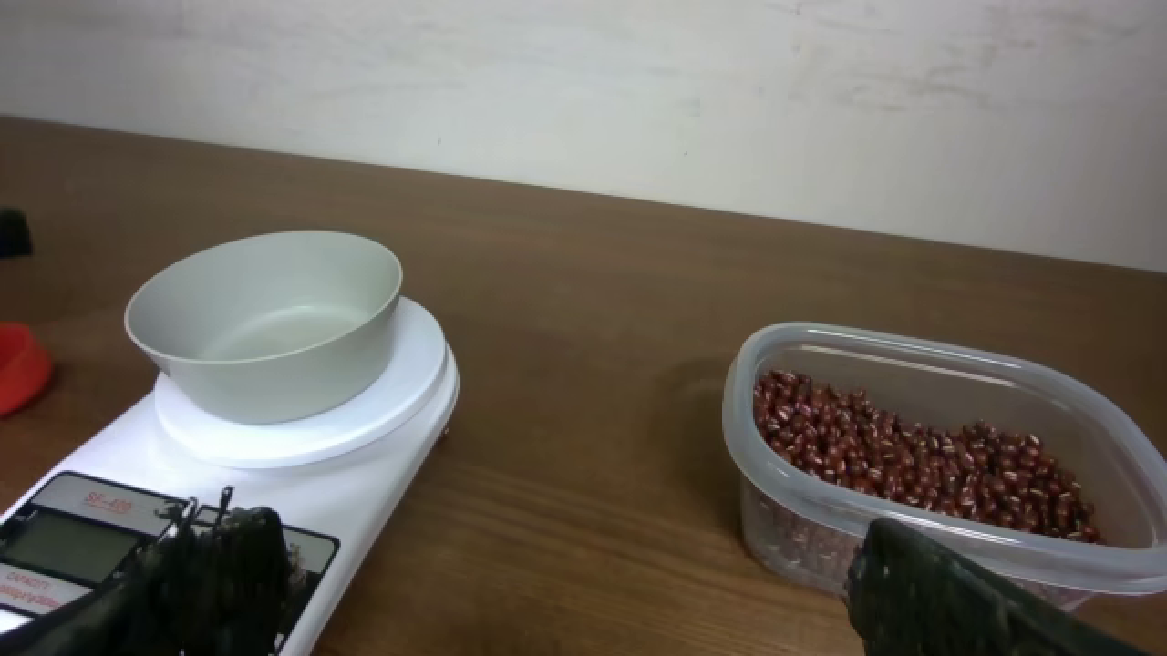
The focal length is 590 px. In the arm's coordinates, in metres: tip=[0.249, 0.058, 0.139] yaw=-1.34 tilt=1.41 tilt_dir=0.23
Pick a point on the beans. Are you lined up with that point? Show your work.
Beans: at (912, 456)
Spot straight below the gripper: below the picture
Gap right in the picture ≈ 0.147 m
Gap up in the picture ≈ 0.125 m
Picture right, in the arm's axes = (cos(yaw), sin(yaw)) = (cos(-1.34), sin(-1.34)) = (0.229, -0.973)
Picture up, in the arm's axes = (-sin(yaw), cos(yaw)) = (0.973, 0.229)
Move = gap right × picture right + gap up × picture up = 0.147 × (0.229, -0.973) + 0.125 × (0.973, 0.229) = (0.155, -0.114) m
New position = tip + move = (0.249, 0.058) + (0.155, -0.114) = (0.404, -0.056) m
Length of the move = √(0.155² + (-0.114)²) = 0.192 m
Lined up (within 0.02 m)? 0.192 ≥ 0.02, so no
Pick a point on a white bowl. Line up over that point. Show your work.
White bowl: at (274, 365)
Spot straight below the gripper: below the picture
Gap right in the picture ≈ -0.123 m
Gap up in the picture ≈ 0.131 m
Picture right, in the arm's axes = (cos(yaw), sin(yaw)) = (cos(-1.34), sin(-1.34)) = (0.229, -0.973)
Picture up, in the arm's axes = (-sin(yaw), cos(yaw)) = (0.973, 0.229)
Move = gap right × picture right + gap up × picture up = -0.123 × (0.229, -0.973) + 0.131 × (0.973, 0.229) = (0.099, 0.150) m
New position = tip + move = (0.249, 0.058) + (0.099, 0.150) = (0.348, 0.208) m
Length of the move = √(0.099² + 0.150²) = 0.180 m
Lined up before the move (within 0.02 m)? 0.180 ≥ 0.02, so no
